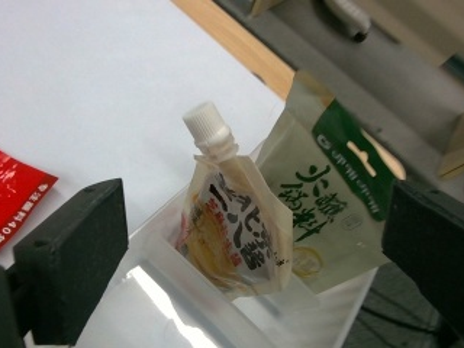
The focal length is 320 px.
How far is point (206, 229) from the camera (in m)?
0.213
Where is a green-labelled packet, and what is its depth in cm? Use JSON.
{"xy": [326, 196], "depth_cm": 22.5}
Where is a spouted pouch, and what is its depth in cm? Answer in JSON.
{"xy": [234, 218], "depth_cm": 18.5}
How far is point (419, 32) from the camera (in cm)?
113.8
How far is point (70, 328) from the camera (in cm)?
6.5
